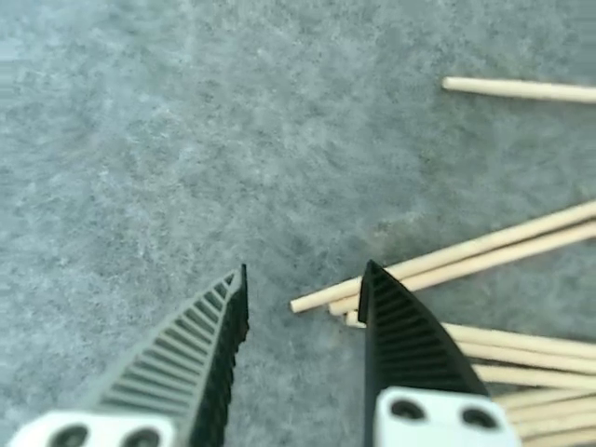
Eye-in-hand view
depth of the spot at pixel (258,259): 0.149 m
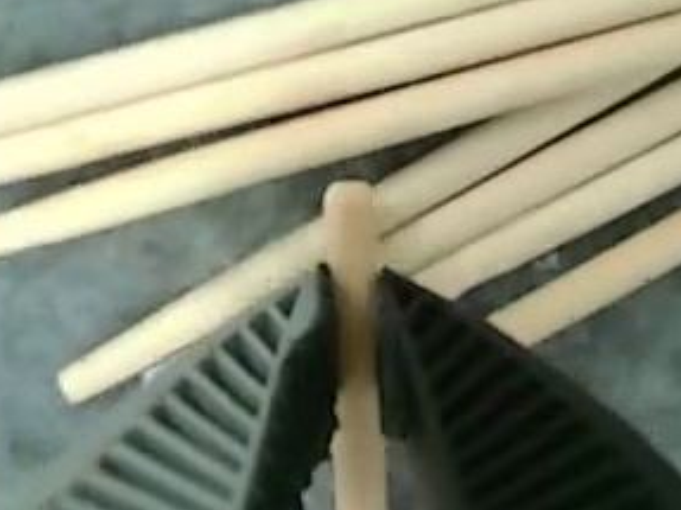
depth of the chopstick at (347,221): 0.123 m
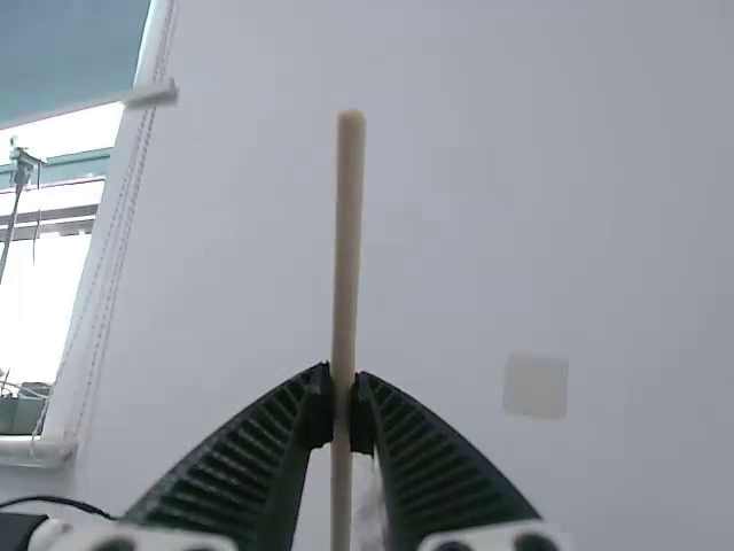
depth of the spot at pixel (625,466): 0.489 m
